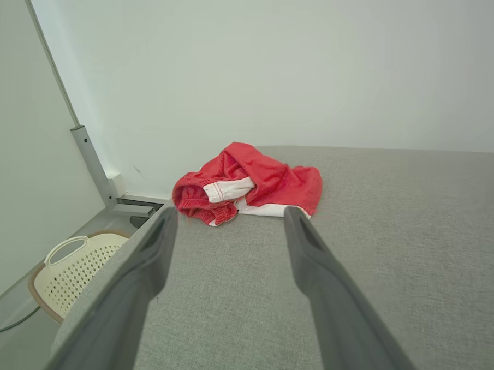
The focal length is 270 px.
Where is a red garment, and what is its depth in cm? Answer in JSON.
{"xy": [245, 183], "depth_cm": 34.2}
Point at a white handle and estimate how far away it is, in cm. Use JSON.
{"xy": [51, 255], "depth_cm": 68.6}
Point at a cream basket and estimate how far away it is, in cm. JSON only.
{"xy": [60, 277], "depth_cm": 69.4}
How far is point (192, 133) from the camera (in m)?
0.813
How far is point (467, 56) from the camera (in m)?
0.490
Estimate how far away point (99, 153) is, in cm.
101.3
